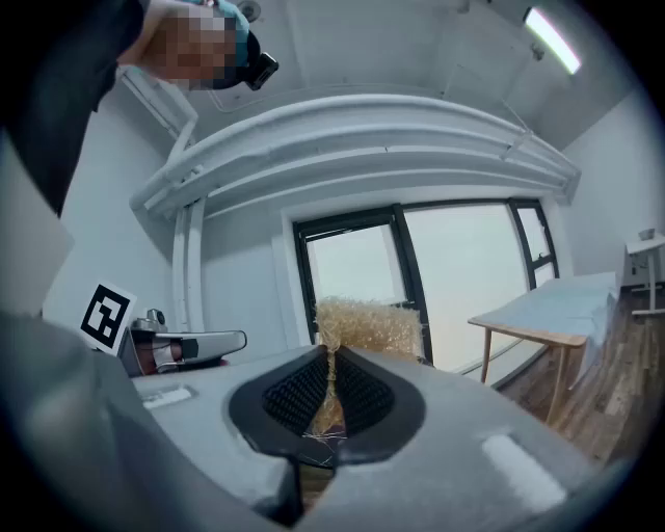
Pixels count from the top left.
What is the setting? A white-walled room with a wood-look floor
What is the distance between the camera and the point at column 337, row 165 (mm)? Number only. 1068
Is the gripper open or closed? It is closed on a tan, bristly object.
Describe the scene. A gripper with black textured pads holds a bristly, tan piece of material in a white room. Behind it are large dark-framed windows, white pipes along the wall, and a wooden-legged table with a pale cover. A person with a blurred face leans in at the upper left, near a black-and-white square marker.
